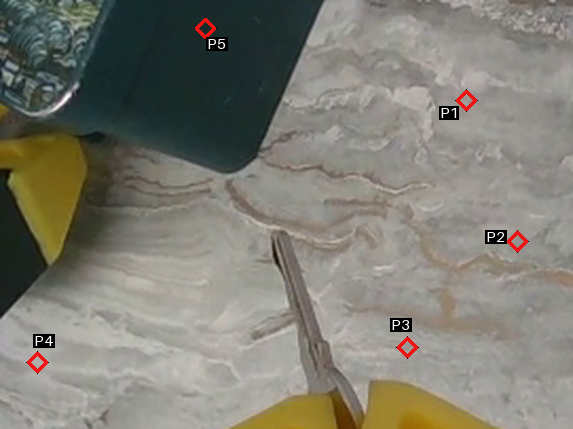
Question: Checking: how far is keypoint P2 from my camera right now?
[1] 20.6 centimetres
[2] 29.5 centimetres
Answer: [1]

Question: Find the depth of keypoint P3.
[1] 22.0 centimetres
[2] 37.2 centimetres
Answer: [1]

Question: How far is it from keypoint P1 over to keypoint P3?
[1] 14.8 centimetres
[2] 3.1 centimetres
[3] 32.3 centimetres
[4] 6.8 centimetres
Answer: [4]

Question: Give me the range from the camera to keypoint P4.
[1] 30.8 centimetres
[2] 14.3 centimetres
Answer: [1]

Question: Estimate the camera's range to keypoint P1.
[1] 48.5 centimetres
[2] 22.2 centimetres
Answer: [2]

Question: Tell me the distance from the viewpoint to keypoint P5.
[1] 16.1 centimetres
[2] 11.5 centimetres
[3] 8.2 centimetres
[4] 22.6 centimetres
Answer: [4]

